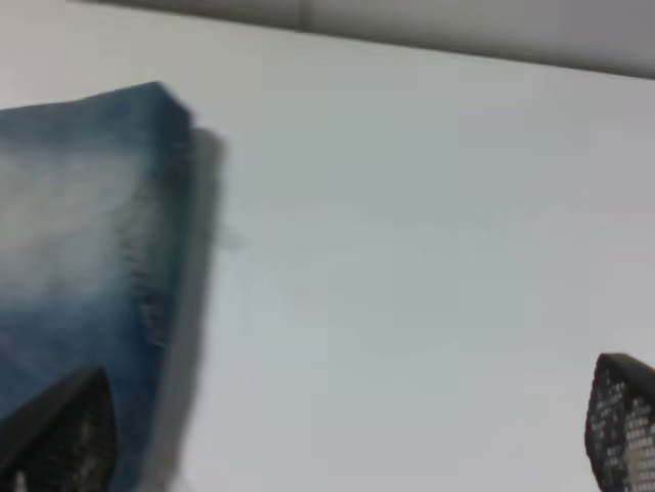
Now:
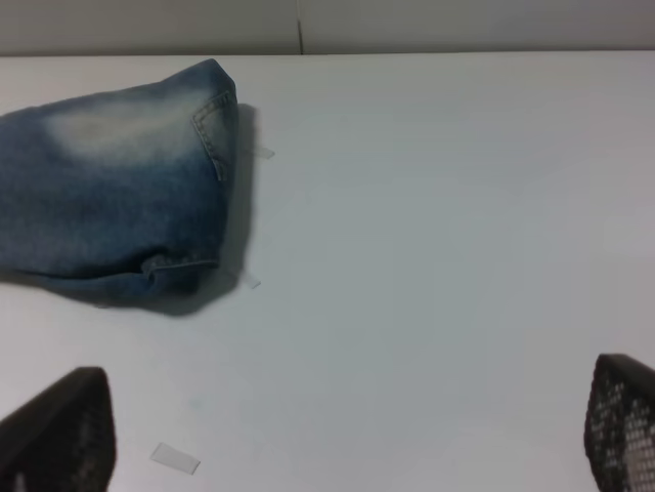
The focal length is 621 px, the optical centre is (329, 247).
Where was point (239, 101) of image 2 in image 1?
[200, 129]
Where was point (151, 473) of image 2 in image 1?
out of view
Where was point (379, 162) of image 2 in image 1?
[391, 281]
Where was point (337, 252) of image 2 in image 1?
[319, 456]
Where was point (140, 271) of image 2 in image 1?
out of view
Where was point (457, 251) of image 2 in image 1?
[488, 471]
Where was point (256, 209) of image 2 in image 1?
[208, 358]
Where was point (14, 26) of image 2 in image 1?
out of view
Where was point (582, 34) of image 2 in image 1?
out of view
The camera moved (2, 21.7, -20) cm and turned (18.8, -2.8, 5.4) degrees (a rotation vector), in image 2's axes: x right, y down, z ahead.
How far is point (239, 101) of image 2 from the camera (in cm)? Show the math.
Same point in image 1: (200, 129)
Lens distortion: small
Without the rotation = (200, 129) rotated by (-18.8, 2.8, -5.4) degrees = (231, 346)
Parallax in y = 346 - 101 = 245 px
Pixels from centre = 346 - 247 = 99 px
Depth = (focal length * move down - pixels from centre * move ahead) / parallax = (621 * 21.7 - 99 * (-20)) / 245 = (13475.7 - (-1980)) / 245 = 15455.7 / 245 = 63.1 cm
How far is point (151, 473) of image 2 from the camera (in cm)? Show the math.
Same point in image 1: out of view, so can't triangulate
Depth by eye ≈ 38.1 cm
